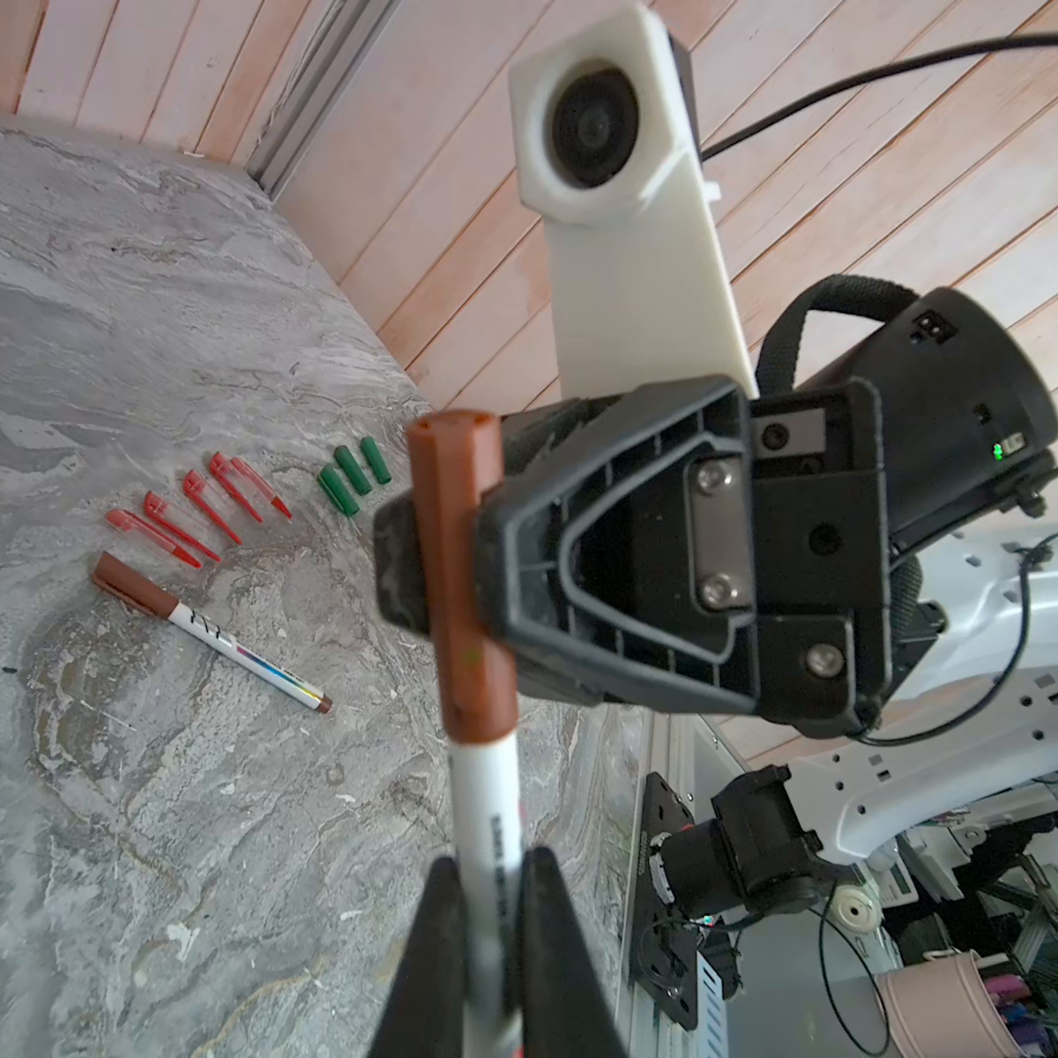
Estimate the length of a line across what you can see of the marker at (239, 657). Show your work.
Physical span: about 13.7 cm
Edge pixels: (96, 564), (324, 712)
Span in the image = sqrt((324 - 96)^2 + (712 - 564)^2) = 272 px
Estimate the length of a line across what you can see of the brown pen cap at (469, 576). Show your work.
Physical span: about 4.1 cm
Edge pixels: (450, 412), (490, 741)
Span in the image = sqrt((490 - 450)^2 + (741 - 412)^2) = 331 px
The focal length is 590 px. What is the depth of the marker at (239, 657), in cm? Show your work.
Depth = focal length * physical span / span in the image = 590 * 13.7 / 272 = 29.7 cm
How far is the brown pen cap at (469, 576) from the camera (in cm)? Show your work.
Depth = focal length * physical span / span in the image = 590 * 4.1 / 331 = 7.3 cm
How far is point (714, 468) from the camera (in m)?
0.121
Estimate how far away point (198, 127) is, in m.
0.599
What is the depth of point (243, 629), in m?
0.345
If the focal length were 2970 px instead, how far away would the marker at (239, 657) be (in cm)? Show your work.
Depth = focal length * physical span / span in the image = 2970 * 13.7 / 272 = 149.6 cm
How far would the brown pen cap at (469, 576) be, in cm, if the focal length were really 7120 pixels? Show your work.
Depth = focal length * physical span / span in the image = 7120 * 4.1 / 331 = 88.2 cm
